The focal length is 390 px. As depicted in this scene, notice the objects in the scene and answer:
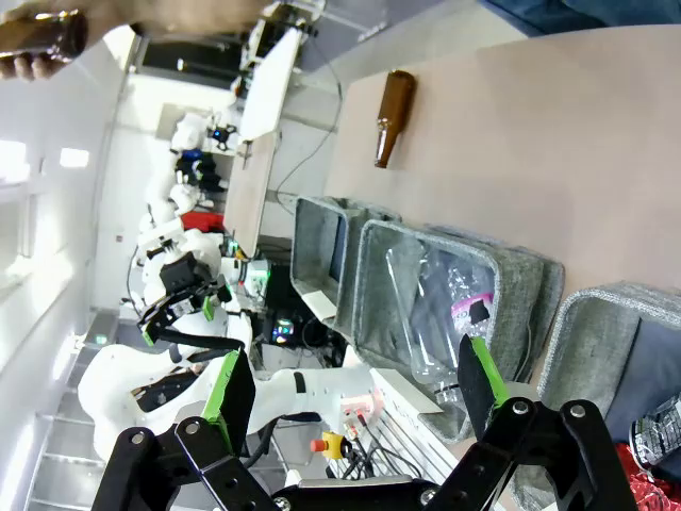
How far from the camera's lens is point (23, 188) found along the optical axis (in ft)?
7.70

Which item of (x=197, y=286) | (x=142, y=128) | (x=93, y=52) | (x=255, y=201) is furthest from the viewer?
(x=142, y=128)

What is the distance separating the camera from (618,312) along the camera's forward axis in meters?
0.29

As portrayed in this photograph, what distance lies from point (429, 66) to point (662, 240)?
50.4cm

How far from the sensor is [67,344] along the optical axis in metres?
3.74

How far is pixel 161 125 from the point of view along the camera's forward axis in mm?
4935

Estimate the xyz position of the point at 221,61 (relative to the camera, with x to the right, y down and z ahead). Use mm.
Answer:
(-1813, -2949, 4945)

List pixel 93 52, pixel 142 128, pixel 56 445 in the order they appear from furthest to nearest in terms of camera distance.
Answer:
pixel 142 128
pixel 93 52
pixel 56 445

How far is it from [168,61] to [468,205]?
575.1cm

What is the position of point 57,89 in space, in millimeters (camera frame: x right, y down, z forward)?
(-2618, -1571, 2566)

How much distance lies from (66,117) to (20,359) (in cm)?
233.8

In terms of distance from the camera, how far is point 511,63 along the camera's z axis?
45.3 centimetres

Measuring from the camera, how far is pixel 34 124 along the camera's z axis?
2287mm

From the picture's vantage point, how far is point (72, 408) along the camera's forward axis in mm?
3000

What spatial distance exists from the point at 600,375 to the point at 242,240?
1.86m

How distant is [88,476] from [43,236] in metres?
2.24

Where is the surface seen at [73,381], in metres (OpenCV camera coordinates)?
(-2.990, 1.311, 3.377)

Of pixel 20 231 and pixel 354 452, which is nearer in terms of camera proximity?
pixel 354 452

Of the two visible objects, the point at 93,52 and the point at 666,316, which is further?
the point at 93,52

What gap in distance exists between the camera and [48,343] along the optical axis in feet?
10.23

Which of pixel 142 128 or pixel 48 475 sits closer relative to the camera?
pixel 48 475

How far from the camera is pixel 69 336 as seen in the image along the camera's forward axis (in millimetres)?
3831

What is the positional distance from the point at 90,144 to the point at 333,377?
15.237ft
